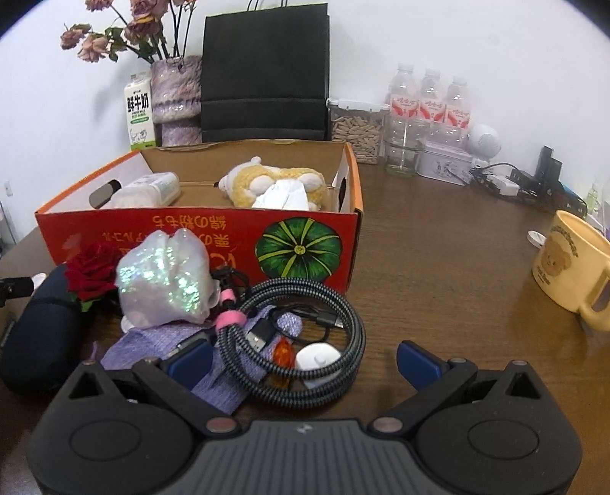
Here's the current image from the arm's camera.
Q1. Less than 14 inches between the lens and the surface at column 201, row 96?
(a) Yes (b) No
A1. b

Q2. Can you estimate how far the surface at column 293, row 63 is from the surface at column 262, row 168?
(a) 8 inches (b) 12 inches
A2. b

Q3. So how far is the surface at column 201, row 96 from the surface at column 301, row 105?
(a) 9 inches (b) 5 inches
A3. a

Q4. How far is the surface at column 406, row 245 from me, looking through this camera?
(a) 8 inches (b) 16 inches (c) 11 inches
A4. c

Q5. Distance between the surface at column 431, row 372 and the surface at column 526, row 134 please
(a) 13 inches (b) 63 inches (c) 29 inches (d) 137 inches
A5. c

